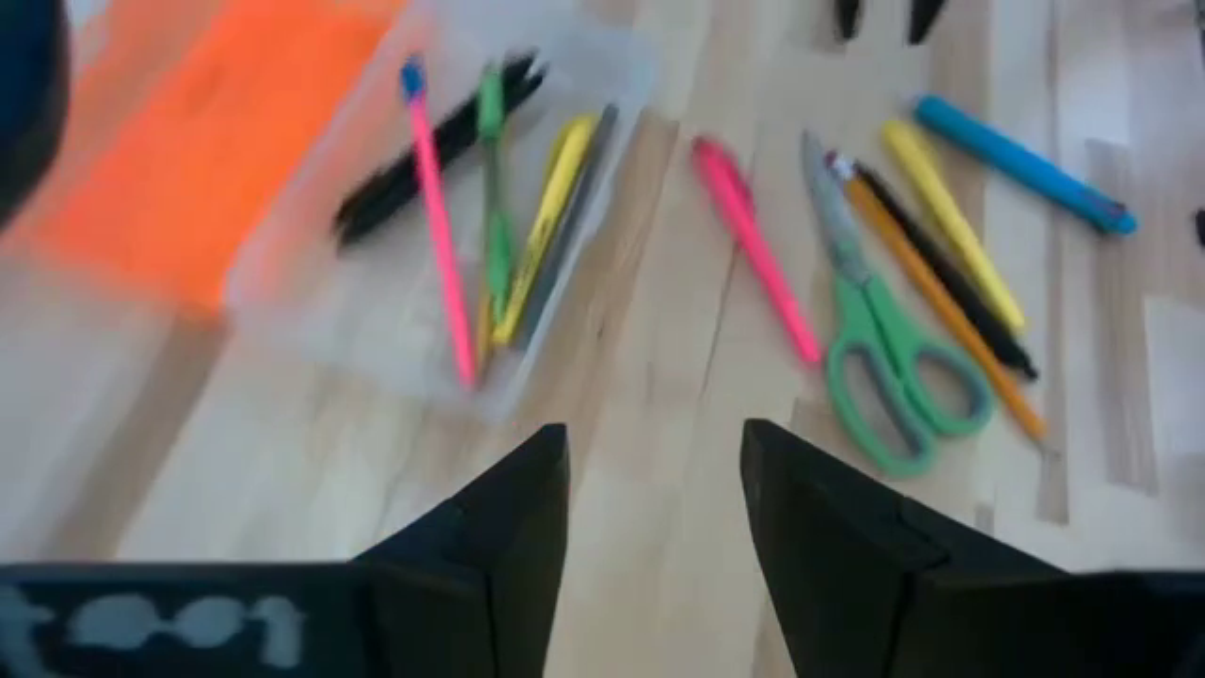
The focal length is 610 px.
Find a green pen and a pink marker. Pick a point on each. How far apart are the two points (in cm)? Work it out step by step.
Green pen: at (492, 110), depth ≈ 30.3 cm
Pink marker: at (729, 191), depth ≈ 32.0 cm
Gap across the image ≈ 12.7 cm
Depth gap = 32.0 - 30.3 = 1.7 cm
Straight-line distance = √(gap across the image² + depth gap²) = √(12.7² + 1.7²) = 12.8 cm
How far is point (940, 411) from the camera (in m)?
0.284
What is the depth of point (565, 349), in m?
0.292
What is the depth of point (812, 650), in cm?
8.0
